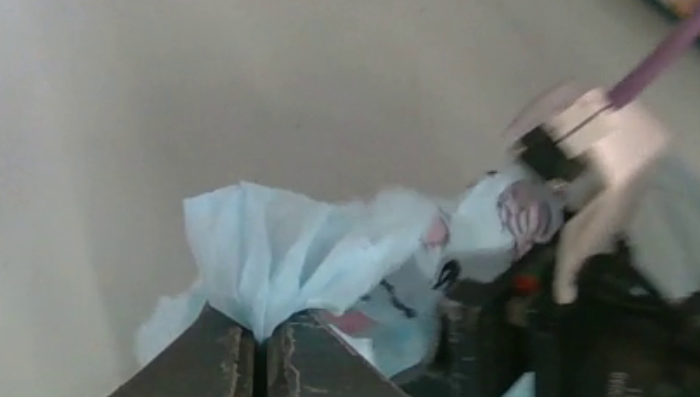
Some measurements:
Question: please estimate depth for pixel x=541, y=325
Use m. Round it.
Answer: 0.28 m

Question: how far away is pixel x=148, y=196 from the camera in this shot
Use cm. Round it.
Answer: 51 cm

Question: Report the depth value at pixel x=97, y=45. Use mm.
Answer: 586 mm

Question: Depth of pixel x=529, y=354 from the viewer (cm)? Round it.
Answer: 29 cm

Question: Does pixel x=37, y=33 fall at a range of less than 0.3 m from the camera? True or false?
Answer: false

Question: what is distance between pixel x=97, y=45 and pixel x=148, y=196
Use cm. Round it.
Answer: 16 cm

